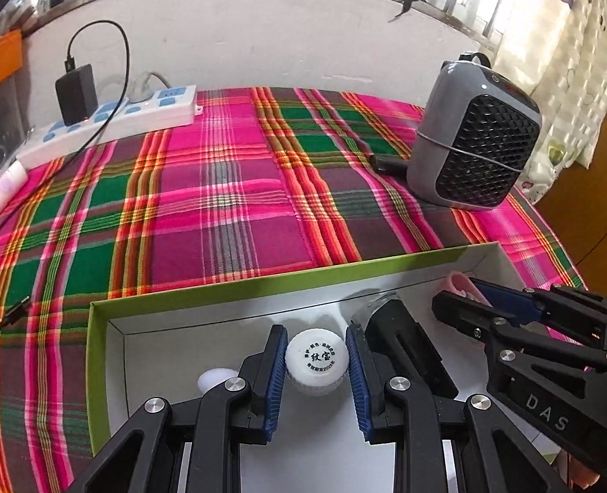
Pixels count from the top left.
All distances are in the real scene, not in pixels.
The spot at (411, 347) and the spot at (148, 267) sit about 14.9 cm from each other.
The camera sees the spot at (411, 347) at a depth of 11.1 cm.
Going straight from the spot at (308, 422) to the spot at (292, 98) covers 36.5 cm.
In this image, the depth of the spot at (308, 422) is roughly 10.3 cm.
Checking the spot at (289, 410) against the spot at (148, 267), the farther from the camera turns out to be the spot at (148, 267).
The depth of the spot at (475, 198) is 20.0 cm.
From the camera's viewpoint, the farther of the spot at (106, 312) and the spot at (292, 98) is the spot at (292, 98).
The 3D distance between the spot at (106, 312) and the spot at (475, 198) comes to 27.1 cm.
